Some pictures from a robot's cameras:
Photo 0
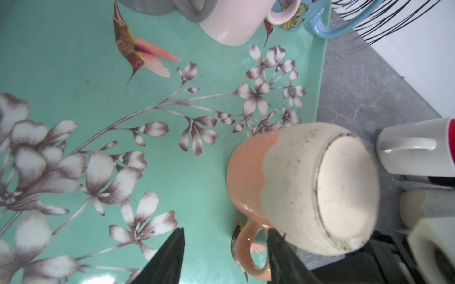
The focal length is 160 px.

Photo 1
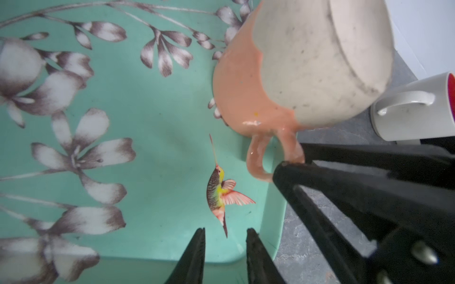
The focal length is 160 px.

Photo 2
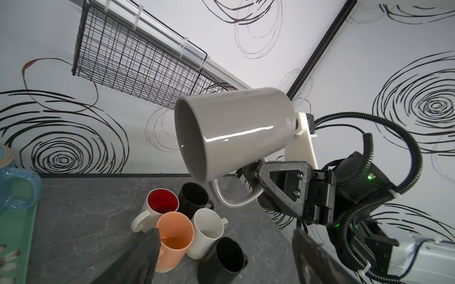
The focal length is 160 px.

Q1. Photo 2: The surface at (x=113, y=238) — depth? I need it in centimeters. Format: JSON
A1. {"result_cm": 36.3}

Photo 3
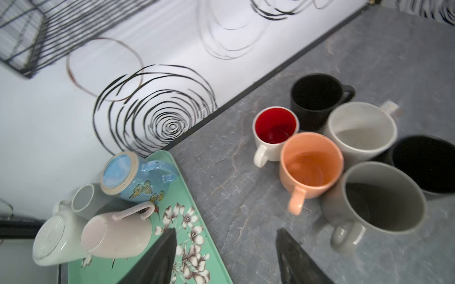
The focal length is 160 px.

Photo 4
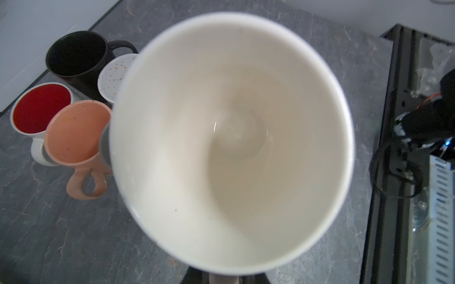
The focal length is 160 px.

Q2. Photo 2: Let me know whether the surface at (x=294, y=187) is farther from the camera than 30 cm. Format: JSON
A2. {"result": false}

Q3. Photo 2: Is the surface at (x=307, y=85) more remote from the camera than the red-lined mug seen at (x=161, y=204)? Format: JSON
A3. {"result": true}

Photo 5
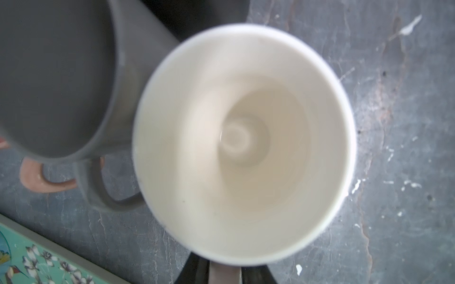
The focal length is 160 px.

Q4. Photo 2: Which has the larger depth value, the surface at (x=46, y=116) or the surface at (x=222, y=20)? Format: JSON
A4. {"result": "surface at (x=222, y=20)"}

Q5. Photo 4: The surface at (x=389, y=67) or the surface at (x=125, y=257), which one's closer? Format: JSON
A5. {"result": "surface at (x=125, y=257)"}

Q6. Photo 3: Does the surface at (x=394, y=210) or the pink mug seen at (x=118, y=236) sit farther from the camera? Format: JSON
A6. {"result": "pink mug seen at (x=118, y=236)"}

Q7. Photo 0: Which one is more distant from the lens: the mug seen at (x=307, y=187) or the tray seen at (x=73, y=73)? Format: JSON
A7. {"result": "tray"}

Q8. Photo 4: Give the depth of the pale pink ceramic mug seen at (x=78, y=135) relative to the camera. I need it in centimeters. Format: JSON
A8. {"result_cm": 24.6}

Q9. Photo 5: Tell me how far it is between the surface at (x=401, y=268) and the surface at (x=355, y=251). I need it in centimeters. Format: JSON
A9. {"result_cm": 3.9}

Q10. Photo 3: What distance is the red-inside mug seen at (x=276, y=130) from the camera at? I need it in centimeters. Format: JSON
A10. {"result_cm": 36.1}

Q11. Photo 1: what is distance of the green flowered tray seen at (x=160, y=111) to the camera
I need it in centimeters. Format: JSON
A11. {"result_cm": 12.3}

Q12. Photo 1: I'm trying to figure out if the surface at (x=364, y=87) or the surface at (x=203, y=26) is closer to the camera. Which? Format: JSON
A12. {"result": "surface at (x=364, y=87)"}

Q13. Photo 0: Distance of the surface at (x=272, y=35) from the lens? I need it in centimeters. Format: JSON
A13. {"result_cm": 21.1}

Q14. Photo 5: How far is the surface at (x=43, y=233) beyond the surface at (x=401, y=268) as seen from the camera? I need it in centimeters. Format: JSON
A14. {"result_cm": 9.8}

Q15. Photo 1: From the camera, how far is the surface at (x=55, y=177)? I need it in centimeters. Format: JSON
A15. {"result_cm": 9.4}

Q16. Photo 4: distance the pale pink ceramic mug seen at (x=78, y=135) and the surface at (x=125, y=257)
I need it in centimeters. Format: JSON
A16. {"result_cm": 19.2}

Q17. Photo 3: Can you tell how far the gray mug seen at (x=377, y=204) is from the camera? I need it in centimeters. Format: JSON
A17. {"result_cm": 25.1}

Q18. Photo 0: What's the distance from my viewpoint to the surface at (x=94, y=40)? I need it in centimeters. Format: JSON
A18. {"result_cm": 13.3}

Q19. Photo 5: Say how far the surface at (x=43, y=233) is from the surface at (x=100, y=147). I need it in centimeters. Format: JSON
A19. {"result_cm": 31.9}

